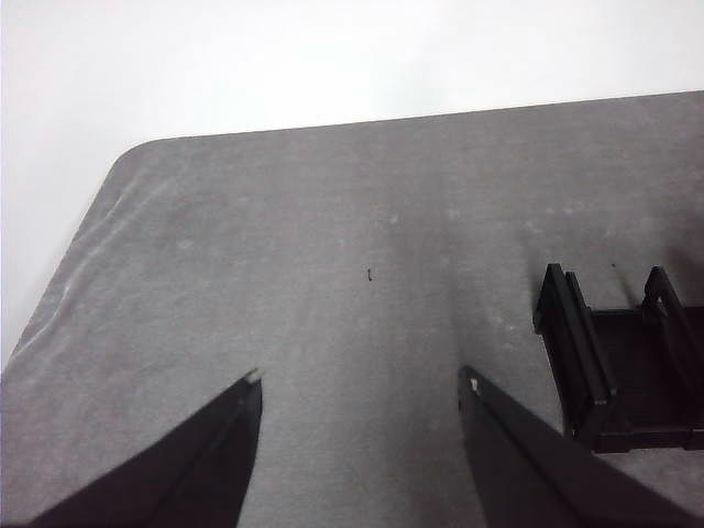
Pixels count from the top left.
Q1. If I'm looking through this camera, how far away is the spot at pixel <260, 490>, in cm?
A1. about 37.4 cm

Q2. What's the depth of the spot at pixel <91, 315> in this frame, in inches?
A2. about 20.0 in

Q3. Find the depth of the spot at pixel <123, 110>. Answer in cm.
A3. about 69.4 cm

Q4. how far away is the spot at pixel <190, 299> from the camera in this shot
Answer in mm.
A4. about 509 mm

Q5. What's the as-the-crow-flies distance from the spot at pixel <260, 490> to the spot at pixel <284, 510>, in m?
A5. about 0.025 m

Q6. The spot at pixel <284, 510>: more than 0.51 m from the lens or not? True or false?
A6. false

